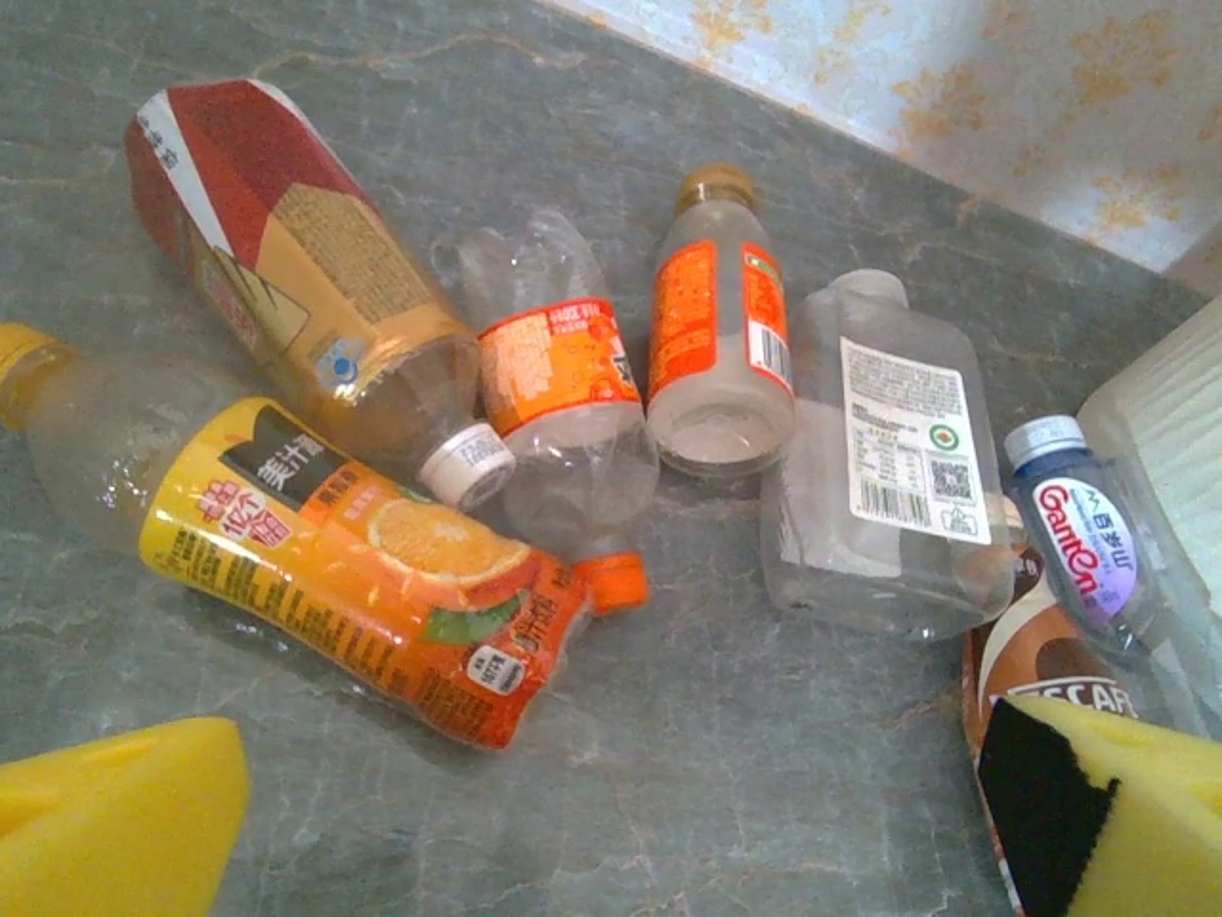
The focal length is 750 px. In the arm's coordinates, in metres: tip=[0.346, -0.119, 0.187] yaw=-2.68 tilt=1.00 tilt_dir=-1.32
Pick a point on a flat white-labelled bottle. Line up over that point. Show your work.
Flat white-labelled bottle: at (888, 459)
Where the gripper would land: (448, 829)
Offset right in the image ≈ 0.150 m
Offset up in the image ≈ 0.130 m
Image right, in the arm's axes = (cos(yaw), sin(yaw)) = (cos(-2.68), sin(-2.68)) = (-0.895, -0.445)
Image up, in the arm's axes = (-sin(yaw), cos(yaw)) = (0.445, -0.895)
Move = offset right · image right + offset up · image up = 0.150 · (-0.895, -0.445) + 0.130 · (0.445, -0.895) = (-0.076, -0.183) m
Target = tip + move = (0.346, -0.119) + (-0.076, -0.183) = (0.270, -0.302) m
Length of the move = √((-0.076)² + (-0.183)²) = 0.198 m
Lined up before the move (within 0.02 m)? 0.198 ≥ 0.02, so no
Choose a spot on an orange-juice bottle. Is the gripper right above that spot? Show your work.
Orange-juice bottle: at (363, 574)
Where the gripper would land: (448, 829)
Offset right in the image ≈ -0.036 m
Offset up in the image ≈ 0.062 m
Image right, in the arm's axes = (cos(yaw), sin(yaw)) = (cos(-2.68), sin(-2.68)) = (-0.895, -0.445)
Image up, in the arm's axes = (-sin(yaw), cos(yaw)) = (0.445, -0.895)
Move = offset right · image right + offset up · image up = -0.036 · (-0.895, -0.445) + 0.062 · (0.445, -0.895) = (0.060, -0.039) m
Target = tip + move = (0.346, -0.119) + (0.060, -0.039) = (0.406, -0.158) m
Length of the move = √(0.060² + (-0.039)²) = 0.072 m
Lined up (within 0.02 m)? 0.072 ≥ 0.02, so no
